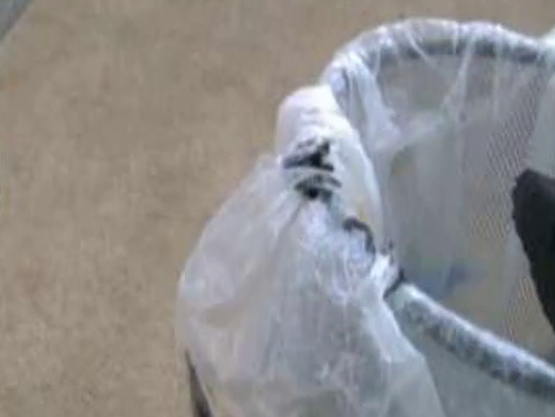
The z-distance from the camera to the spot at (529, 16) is 113 cm.
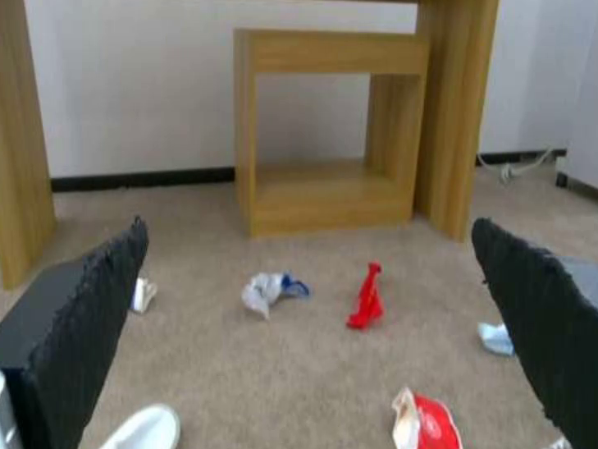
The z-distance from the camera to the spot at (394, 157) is 145 cm.
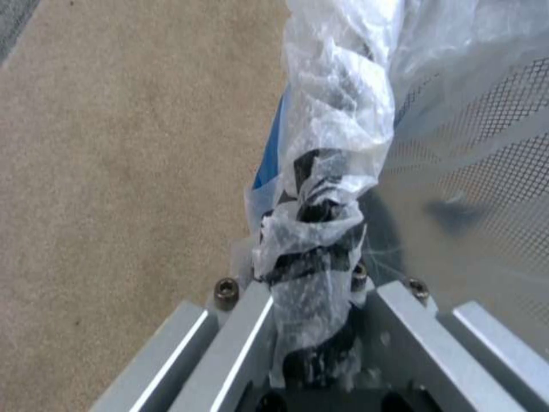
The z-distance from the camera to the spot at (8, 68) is 41 cm.
